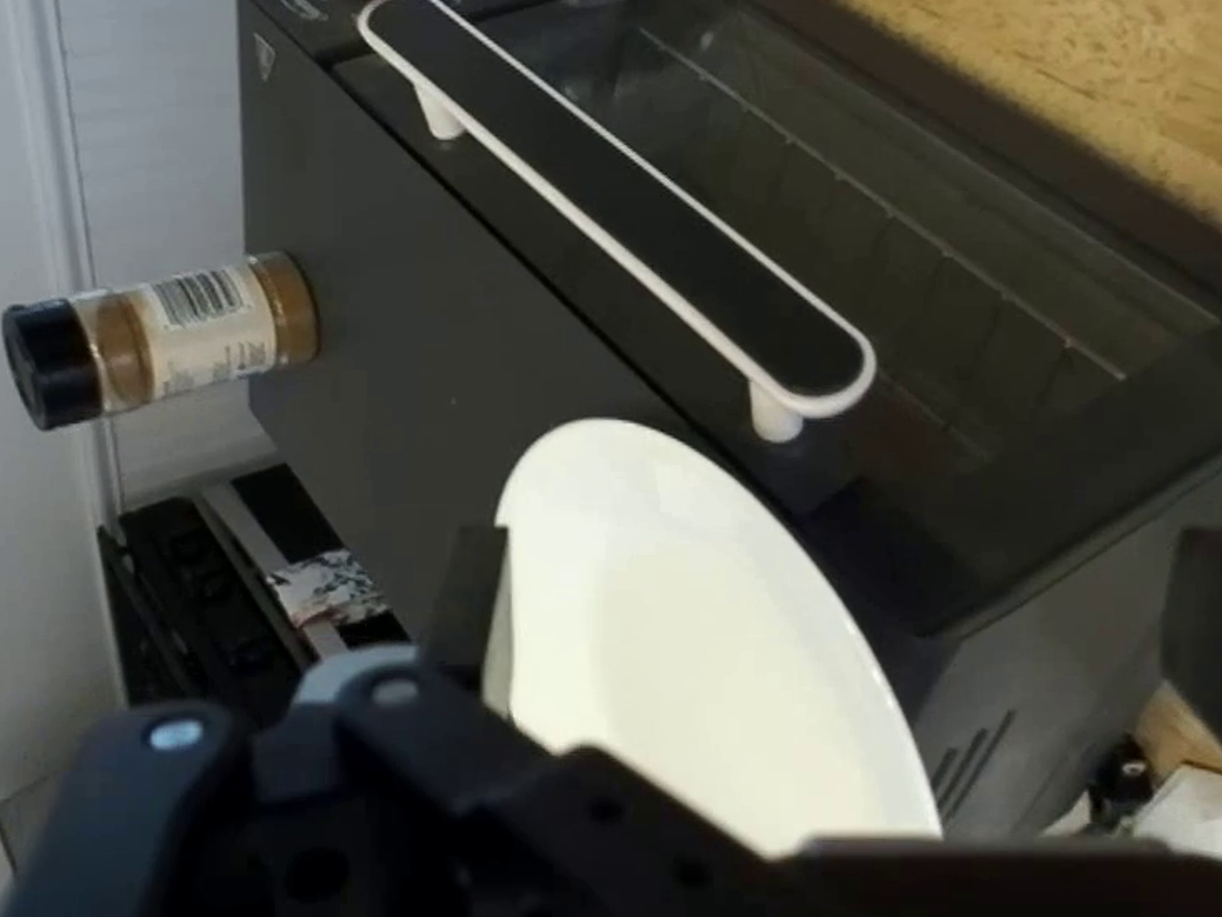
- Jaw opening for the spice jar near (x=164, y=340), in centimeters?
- approx. 4.0 centimeters
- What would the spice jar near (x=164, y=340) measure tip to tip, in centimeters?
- approx. 10.4 centimeters
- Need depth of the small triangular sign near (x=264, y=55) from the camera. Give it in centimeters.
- approx. 43.1 centimeters
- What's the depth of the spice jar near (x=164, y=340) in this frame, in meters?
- approx. 0.423 meters
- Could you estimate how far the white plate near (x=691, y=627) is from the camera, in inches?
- approx. 11.6 inches
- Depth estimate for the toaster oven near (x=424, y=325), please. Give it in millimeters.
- approx. 383 millimeters
